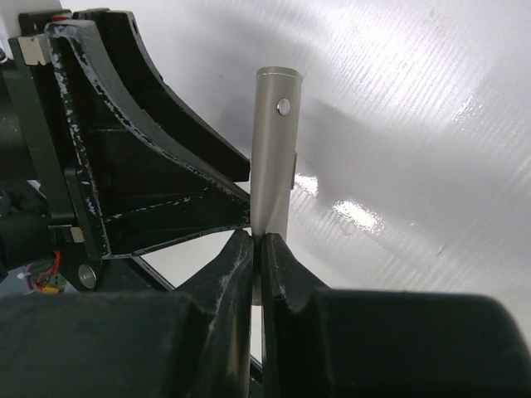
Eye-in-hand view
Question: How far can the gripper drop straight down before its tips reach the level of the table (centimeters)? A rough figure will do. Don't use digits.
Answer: twelve centimetres

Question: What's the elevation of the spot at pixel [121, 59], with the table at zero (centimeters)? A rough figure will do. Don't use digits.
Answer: eleven centimetres

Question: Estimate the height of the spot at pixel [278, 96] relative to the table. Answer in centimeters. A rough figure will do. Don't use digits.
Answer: twelve centimetres

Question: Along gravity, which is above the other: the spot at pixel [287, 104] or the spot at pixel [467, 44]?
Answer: the spot at pixel [287, 104]

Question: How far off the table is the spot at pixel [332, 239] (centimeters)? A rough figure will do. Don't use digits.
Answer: zero centimetres

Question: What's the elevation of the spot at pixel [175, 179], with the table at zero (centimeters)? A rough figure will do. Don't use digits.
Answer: twelve centimetres

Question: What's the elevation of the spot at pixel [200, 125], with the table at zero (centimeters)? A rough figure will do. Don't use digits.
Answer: seven centimetres

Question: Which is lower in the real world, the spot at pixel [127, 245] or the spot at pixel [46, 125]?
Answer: the spot at pixel [127, 245]

